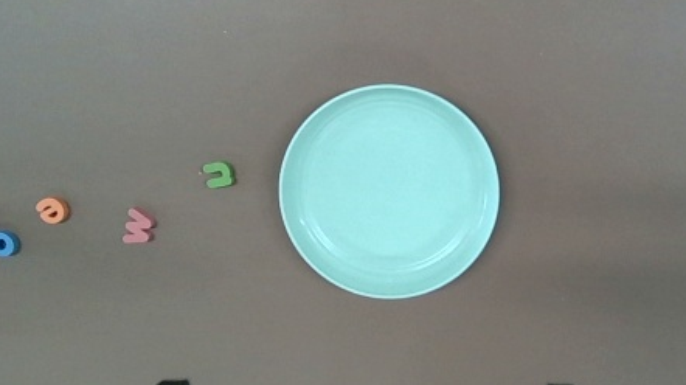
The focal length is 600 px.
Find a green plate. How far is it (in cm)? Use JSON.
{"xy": [390, 191], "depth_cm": 56.0}
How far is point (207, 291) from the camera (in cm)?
59.2
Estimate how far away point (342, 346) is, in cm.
60.1
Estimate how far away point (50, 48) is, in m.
0.545
